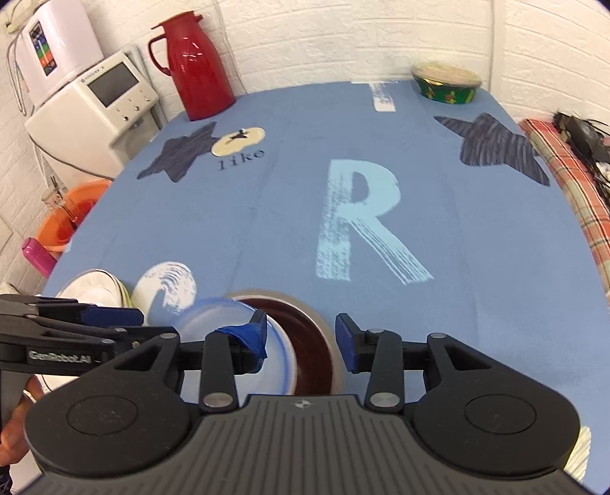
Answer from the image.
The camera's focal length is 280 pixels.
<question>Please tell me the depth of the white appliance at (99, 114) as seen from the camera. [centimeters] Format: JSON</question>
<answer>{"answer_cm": 52.9}</answer>
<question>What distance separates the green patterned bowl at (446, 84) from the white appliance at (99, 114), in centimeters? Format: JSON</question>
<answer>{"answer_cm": 80.7}</answer>
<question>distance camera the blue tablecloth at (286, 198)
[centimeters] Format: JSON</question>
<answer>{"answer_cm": 36.8}</answer>
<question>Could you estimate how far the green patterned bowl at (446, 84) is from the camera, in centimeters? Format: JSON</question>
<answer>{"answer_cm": 43.9}</answer>
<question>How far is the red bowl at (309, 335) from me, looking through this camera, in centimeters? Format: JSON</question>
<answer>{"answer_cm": 20.5}</answer>
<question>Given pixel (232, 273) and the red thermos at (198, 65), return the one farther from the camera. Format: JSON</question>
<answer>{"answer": "red thermos at (198, 65)"}</answer>
